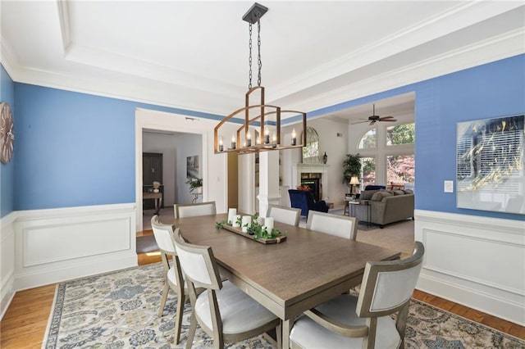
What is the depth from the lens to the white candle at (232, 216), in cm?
248.8
